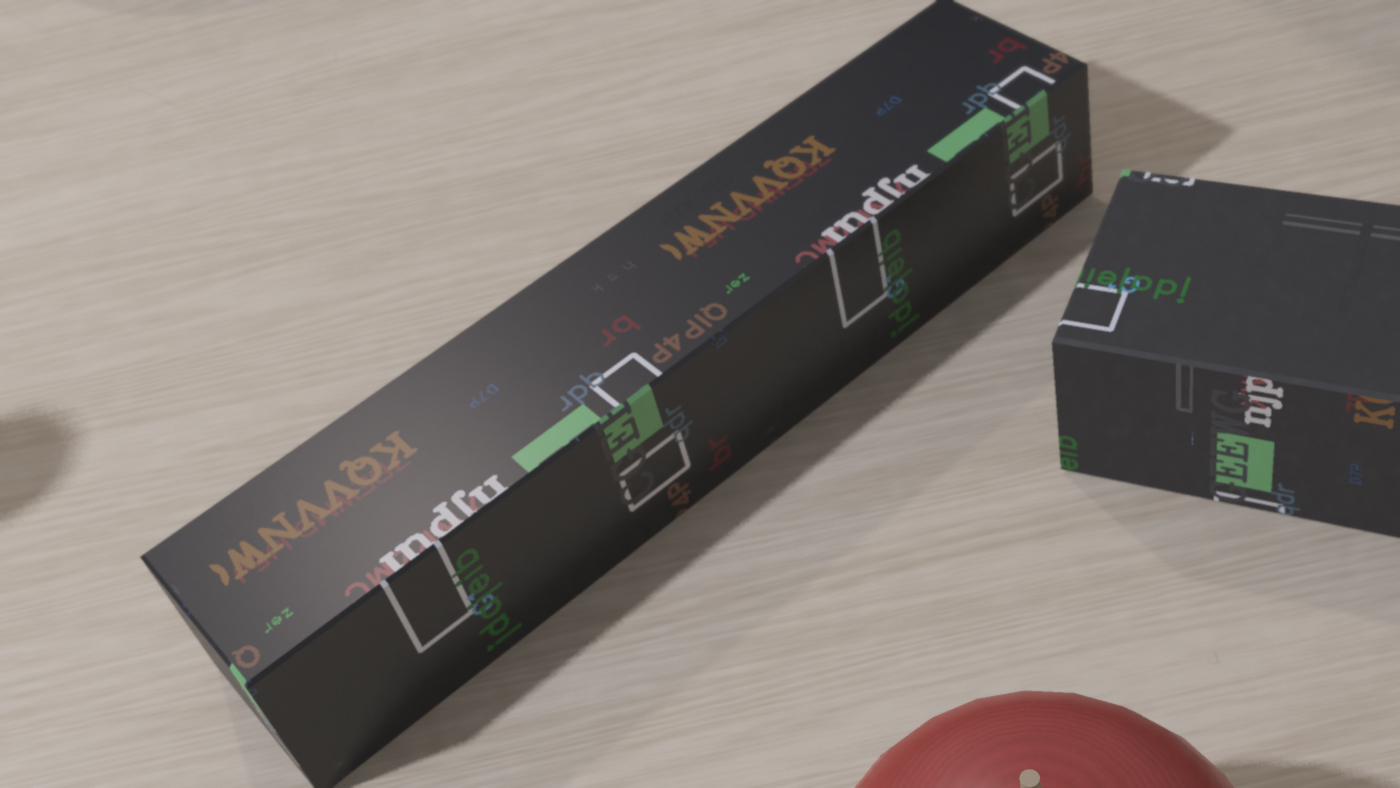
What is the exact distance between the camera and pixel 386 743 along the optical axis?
1.072 ft

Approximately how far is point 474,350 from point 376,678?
0.07m

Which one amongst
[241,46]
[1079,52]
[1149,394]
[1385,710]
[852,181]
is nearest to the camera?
[1385,710]

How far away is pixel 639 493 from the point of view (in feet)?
1.11

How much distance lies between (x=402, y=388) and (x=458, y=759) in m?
0.07

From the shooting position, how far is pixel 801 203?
0.35 meters

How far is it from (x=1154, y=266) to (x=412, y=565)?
0.14 m

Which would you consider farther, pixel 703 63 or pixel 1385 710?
pixel 703 63

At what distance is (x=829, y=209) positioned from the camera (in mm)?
349

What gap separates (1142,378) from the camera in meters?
0.31

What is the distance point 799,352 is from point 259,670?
0.12 metres

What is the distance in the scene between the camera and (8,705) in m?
0.35

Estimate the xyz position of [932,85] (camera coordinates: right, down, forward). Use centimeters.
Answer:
(4.9, -6.5, 36.9)

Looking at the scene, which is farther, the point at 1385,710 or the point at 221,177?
the point at 221,177

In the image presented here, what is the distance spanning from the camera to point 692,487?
349 millimetres

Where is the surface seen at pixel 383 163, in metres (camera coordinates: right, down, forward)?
(-0.081, -0.059, 0.450)

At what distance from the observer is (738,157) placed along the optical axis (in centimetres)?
36.5
